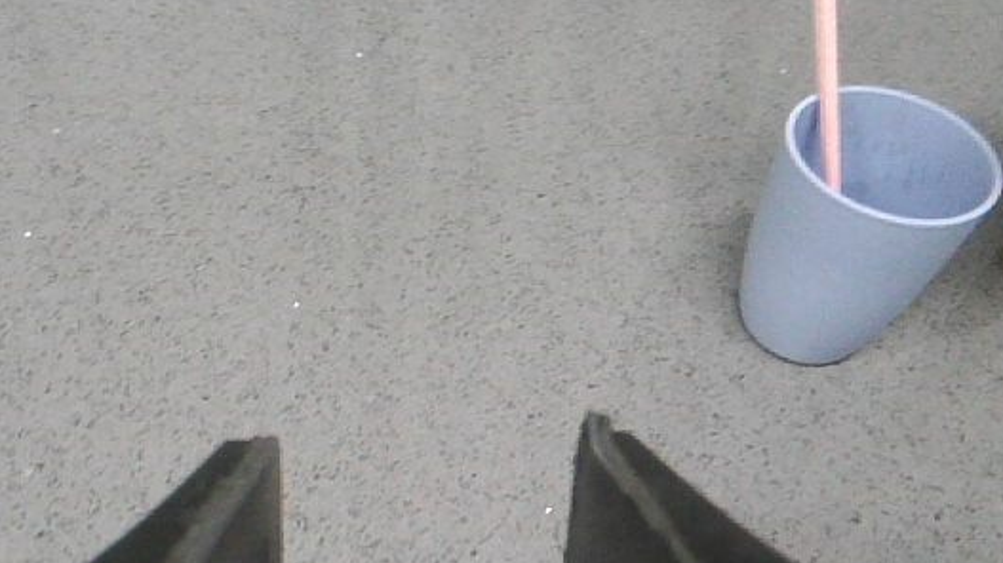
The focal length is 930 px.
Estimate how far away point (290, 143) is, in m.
0.50
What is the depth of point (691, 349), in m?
0.42
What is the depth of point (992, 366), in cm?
42.2
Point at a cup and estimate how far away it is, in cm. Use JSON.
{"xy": [836, 263], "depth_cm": 35.3}
